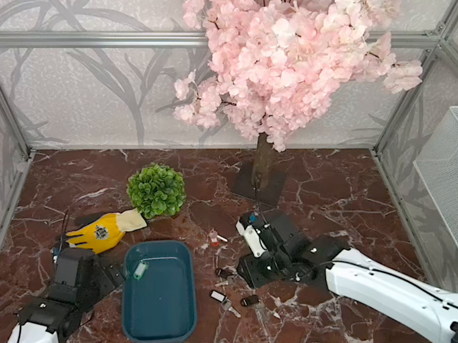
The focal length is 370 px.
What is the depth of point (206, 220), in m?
1.066
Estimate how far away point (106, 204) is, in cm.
109.4
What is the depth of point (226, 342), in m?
0.840
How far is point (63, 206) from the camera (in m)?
1.089
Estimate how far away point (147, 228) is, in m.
1.037
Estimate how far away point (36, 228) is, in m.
1.044
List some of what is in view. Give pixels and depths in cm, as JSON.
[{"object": "green artificial potted plant", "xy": [157, 190], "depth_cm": 95.5}]
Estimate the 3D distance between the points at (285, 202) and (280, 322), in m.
0.356
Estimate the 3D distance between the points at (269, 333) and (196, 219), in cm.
35.3
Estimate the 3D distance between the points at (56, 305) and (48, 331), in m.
0.052
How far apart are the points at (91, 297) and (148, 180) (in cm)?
34.1
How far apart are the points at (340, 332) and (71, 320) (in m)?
0.611
